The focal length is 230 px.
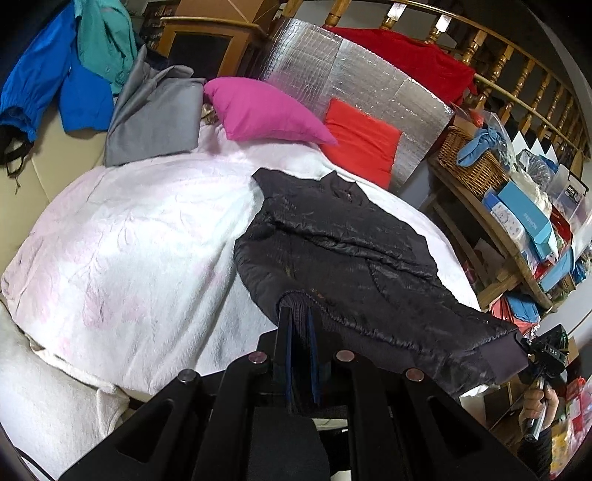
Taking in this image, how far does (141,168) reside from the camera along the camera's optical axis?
0.401 metres

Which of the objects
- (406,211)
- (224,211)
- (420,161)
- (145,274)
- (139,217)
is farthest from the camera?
(420,161)

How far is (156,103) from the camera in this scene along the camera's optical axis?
0.426 metres

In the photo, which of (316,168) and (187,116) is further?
(316,168)

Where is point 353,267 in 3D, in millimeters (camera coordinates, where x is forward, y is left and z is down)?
(406, -106, 28)

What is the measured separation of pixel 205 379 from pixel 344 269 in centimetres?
34.7

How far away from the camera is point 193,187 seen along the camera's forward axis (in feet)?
1.378

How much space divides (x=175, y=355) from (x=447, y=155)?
120.4 centimetres

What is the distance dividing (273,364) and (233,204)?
0.395 m

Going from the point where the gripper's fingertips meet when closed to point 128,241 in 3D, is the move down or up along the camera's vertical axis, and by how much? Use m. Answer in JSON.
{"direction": "up", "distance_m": 0.052}

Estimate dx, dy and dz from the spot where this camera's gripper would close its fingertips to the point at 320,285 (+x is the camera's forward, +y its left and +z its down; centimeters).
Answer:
(21.0, -3.7, 1.5)

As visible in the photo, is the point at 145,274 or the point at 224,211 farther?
the point at 224,211

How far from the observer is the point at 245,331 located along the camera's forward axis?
0.283 m

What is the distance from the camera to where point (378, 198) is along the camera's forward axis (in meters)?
0.771

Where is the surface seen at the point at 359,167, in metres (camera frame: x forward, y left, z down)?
(0.911, -0.273, -0.368)

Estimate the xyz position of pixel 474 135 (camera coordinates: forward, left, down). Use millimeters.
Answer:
(639, -758, -499)

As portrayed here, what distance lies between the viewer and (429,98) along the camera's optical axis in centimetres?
79.6

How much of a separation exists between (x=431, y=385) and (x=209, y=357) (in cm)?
25.6

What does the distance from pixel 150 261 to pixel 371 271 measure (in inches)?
15.22

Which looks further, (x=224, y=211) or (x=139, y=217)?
(x=224, y=211)

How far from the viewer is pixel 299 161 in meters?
0.664

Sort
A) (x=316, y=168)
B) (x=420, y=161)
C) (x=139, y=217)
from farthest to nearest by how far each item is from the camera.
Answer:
(x=420, y=161), (x=316, y=168), (x=139, y=217)

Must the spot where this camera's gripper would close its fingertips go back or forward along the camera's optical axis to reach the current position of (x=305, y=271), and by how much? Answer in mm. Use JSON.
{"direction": "forward", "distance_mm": 220}

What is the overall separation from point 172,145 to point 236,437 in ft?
1.965

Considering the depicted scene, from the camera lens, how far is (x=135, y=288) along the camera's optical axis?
9.95 inches

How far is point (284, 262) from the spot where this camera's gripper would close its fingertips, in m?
0.215

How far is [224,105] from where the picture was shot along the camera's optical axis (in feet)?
1.609
